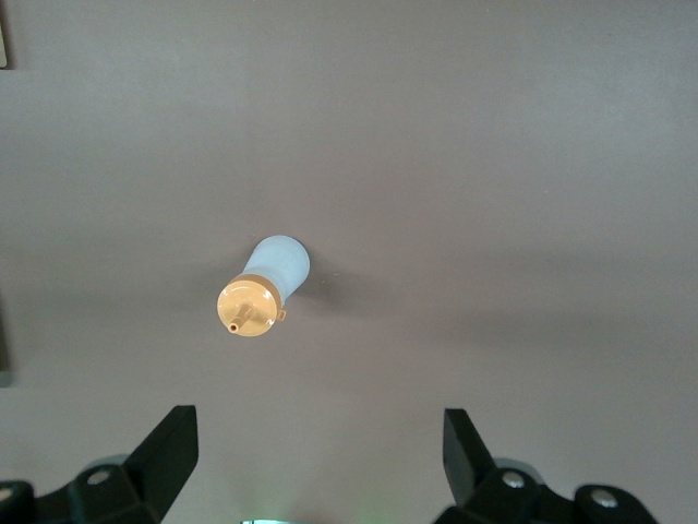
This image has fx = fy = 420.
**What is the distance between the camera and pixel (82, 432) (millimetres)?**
594 millimetres

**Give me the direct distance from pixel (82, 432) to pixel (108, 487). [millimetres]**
618 millimetres

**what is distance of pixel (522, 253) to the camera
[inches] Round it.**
20 inches

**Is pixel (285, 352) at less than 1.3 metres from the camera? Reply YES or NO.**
YES

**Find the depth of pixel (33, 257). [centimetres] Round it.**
53 centimetres

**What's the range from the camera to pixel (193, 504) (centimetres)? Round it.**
62 centimetres

